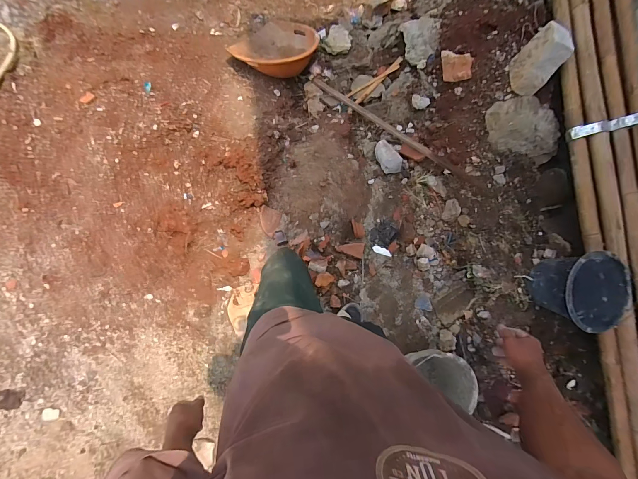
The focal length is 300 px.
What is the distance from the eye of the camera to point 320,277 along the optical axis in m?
1.223

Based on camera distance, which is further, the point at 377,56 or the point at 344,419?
the point at 377,56

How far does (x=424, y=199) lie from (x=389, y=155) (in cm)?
25.0

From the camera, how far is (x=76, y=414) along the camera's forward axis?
3.369 ft

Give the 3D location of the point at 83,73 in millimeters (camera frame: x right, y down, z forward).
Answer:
(-1079, -761, 1392)

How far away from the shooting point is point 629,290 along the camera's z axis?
3.621 feet

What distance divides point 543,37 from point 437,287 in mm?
1073

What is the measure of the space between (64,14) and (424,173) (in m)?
1.951

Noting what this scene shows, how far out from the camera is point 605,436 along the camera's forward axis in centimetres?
117.1

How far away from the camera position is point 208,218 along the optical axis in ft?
4.065

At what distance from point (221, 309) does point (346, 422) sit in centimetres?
108.0

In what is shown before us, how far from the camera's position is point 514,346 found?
0.551 m

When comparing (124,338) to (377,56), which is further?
(377,56)

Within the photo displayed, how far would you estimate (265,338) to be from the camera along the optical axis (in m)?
0.512

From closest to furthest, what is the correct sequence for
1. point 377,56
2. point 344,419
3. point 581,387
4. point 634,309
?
point 344,419, point 634,309, point 581,387, point 377,56

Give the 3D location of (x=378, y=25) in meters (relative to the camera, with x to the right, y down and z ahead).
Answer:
(0.340, -1.212, 1.726)

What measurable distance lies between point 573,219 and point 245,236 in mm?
1442

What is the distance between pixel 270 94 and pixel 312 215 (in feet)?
2.405

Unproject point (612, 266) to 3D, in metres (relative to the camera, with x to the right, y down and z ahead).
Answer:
(1.058, 0.099, 1.100)

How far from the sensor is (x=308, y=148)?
1.388 meters

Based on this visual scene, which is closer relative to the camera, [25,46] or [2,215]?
[2,215]

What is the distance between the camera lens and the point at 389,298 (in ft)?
4.293

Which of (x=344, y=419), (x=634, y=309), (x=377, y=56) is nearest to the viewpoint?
(x=344, y=419)
